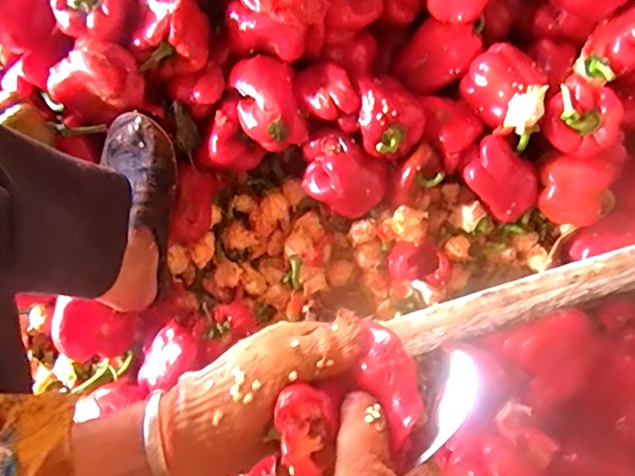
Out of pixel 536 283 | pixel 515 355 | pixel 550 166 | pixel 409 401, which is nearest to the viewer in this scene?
pixel 409 401

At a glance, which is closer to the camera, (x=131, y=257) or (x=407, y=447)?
(x=407, y=447)

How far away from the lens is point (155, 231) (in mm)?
649

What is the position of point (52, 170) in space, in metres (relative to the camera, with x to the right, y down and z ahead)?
(-0.212, -0.054, 0.438)

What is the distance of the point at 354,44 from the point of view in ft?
2.327

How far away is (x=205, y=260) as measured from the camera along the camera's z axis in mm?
717

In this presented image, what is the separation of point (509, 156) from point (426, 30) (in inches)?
7.82

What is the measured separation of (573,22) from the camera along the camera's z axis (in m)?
0.721

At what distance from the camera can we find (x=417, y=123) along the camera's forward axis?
25.97 inches

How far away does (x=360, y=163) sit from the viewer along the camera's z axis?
663 mm

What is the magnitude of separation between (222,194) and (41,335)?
0.984ft

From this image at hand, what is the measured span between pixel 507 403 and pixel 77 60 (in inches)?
24.86

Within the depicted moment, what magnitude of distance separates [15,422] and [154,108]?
450 millimetres

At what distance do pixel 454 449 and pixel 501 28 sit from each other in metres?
0.560

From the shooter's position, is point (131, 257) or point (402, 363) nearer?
point (402, 363)

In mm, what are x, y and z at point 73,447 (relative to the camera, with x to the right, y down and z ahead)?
(-133, 114, 296)

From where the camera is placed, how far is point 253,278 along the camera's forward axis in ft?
2.384

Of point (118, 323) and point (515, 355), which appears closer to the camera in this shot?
point (515, 355)

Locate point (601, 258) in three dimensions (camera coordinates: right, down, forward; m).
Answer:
(0.243, 0.018, 0.437)

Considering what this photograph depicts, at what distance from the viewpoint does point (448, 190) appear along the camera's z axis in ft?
2.415

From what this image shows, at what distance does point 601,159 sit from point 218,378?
575 mm

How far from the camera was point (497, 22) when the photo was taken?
2.354 ft

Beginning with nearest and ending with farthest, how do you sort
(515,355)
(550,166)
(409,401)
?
(409,401) → (515,355) → (550,166)
